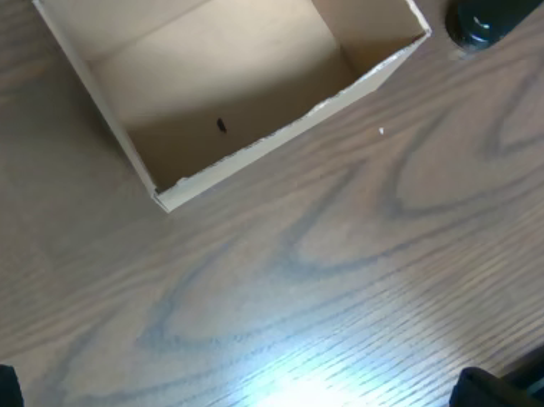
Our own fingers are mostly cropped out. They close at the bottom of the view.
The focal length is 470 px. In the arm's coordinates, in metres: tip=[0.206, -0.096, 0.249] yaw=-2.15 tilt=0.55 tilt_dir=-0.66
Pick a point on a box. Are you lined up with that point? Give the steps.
Box: pixel (223, 55)
Spot straight below the gripper: (211, 303)
Gap right in the picture ≈ 0.006 m
Gap up in the picture ≈ 0.195 m
Picture right, in the arm's axes = (cos(yaw), sin(yaw)) = (cos(-2.15), sin(-2.15)) = (-0.547, -0.837)
Picture up, in the arm's axes = (-sin(yaw), cos(yaw)) = (0.837, -0.547)
Move = gap right * picture right + gap up * picture up = 0.006 * (-0.547, -0.837) + 0.195 * (0.837, -0.547) = (0.160, -0.112) m
Goal = tip + move = (0.206, -0.096) + (0.160, -0.112) = (0.366, -0.208) m
Length of the move = sqrt(0.160^2 + (-0.112)^2) = 0.195 m
Lined up (within 0.02 m)? 0.195 >= 0.02, so no
